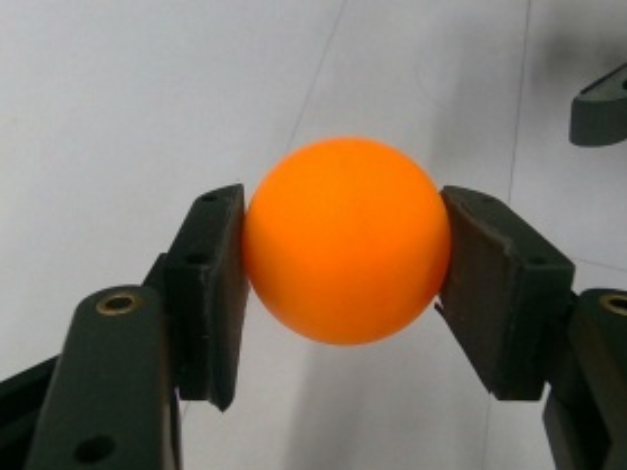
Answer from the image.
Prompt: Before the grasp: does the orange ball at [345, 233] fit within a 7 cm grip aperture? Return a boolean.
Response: true

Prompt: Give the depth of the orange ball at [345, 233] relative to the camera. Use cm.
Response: Roughly 7.4 cm from the viewpoint.

